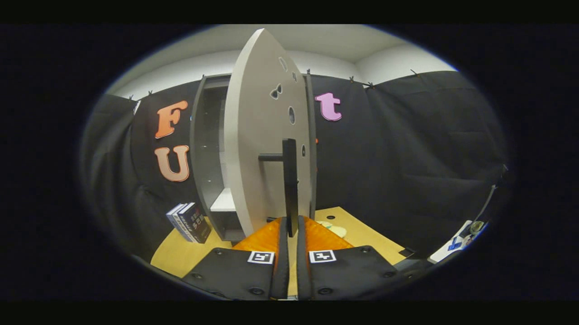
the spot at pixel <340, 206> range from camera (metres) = 1.120
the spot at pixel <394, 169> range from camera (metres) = 0.978
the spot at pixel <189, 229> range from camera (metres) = 0.519
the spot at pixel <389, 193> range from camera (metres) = 1.023
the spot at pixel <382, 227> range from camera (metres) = 1.063
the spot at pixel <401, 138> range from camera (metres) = 0.902
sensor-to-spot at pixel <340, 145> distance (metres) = 1.052
